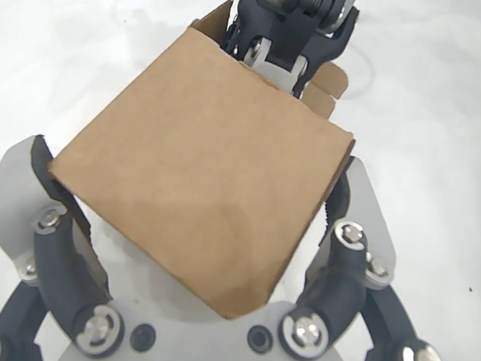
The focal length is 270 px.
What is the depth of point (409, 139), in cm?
21.4
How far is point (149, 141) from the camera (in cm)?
9.6
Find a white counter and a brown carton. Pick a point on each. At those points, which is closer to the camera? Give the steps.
White counter: at (436, 183), depth ≈ 19.9 cm
Brown carton: at (202, 125), depth ≈ 9.9 cm
Compare the depths: 9.9 < 19.9
Closer to the camera: brown carton
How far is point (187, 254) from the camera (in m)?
0.09
